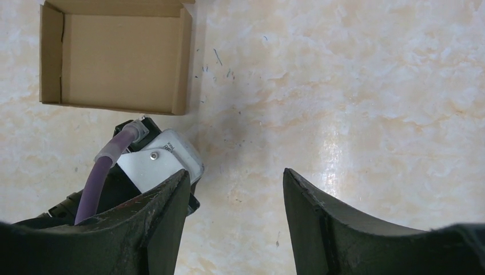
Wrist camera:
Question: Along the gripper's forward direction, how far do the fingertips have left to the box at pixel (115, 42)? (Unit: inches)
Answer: Approximately 9.7 in.

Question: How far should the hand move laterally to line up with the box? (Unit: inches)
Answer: 6.9 in left.

